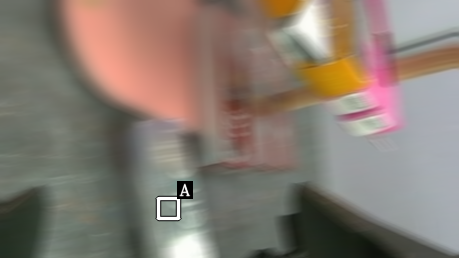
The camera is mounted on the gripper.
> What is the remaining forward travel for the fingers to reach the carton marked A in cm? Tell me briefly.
Around 11.5 centimetres to go.
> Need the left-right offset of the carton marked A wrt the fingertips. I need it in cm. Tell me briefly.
My estimate is 0.3 centimetres to the left.
